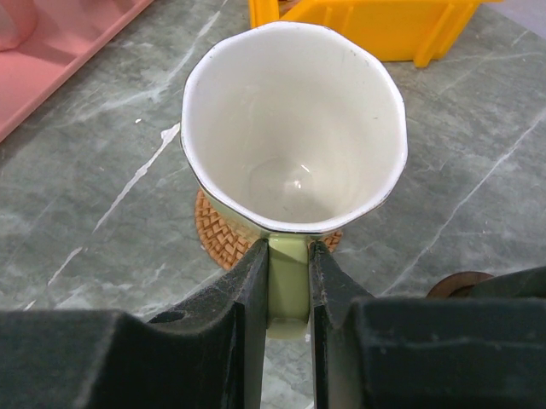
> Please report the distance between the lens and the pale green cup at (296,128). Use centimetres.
17.4 centimetres, roughly.
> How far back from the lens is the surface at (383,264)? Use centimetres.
Depth: 26.2 centimetres.
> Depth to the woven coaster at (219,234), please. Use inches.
Around 10.2 inches.
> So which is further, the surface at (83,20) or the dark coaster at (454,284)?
The surface at (83,20).
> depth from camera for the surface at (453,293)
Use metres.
Estimated at 0.250 metres.
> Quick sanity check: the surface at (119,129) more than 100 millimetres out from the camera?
yes
